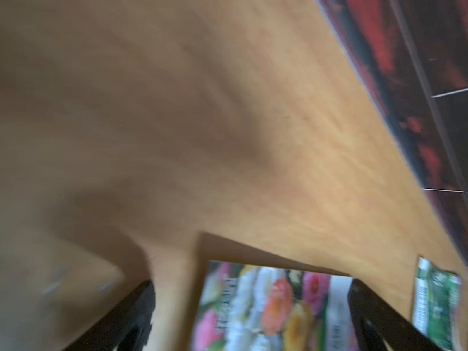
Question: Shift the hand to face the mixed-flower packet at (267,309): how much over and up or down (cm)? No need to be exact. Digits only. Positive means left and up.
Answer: (-1, -6)

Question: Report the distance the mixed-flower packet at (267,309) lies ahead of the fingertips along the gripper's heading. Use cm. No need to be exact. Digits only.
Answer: 3

